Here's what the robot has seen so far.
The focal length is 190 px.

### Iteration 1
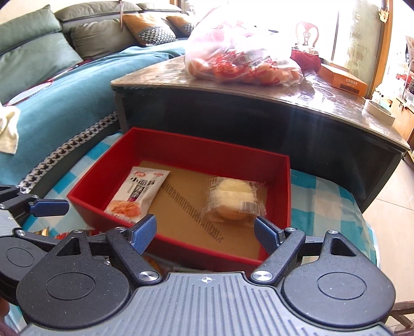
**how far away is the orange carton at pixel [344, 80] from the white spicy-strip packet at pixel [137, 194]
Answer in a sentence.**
They're about 585 mm apart.

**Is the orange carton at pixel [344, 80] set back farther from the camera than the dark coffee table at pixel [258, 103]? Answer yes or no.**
yes

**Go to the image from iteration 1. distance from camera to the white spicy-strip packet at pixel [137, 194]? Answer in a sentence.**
Its depth is about 279 mm.


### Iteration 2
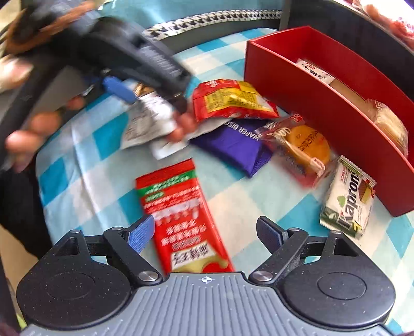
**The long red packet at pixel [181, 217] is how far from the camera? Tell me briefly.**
154 mm, roughly.

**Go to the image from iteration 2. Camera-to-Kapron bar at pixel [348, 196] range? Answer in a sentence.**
The camera is 154 mm from the Kapron bar at pixel [348, 196].

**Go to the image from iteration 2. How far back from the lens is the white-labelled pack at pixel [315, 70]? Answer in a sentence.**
It's 238 mm away.

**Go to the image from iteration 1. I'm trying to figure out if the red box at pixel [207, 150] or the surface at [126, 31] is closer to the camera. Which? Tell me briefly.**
Going with the red box at pixel [207, 150].

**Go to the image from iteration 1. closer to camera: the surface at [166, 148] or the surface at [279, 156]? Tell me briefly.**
The surface at [279, 156], it seems.

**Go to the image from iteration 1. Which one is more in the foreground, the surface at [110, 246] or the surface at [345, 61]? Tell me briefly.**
Closer: the surface at [110, 246]

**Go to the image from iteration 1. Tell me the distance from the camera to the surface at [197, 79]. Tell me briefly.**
Depth: 324 mm.

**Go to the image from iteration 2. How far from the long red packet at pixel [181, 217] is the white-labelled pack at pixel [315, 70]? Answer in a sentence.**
That's roughly 290 mm.

